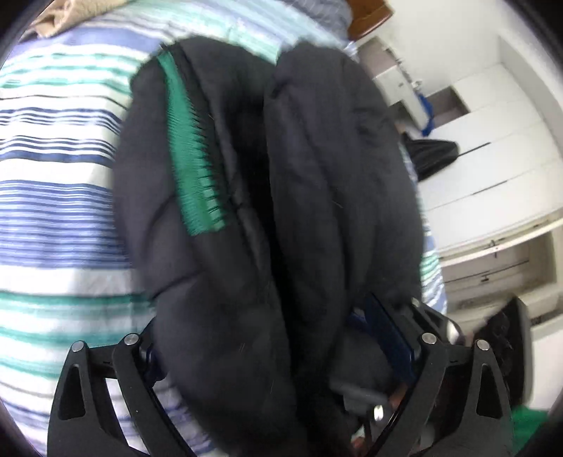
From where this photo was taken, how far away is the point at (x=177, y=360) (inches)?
2.8 in.
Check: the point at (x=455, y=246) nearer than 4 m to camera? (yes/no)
Yes.
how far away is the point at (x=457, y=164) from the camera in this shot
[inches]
64.7 in.
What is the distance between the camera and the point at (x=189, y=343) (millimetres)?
75 mm.
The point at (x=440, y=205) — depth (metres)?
1.867 m.
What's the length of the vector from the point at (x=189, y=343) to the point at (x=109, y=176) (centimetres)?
11.6 cm.
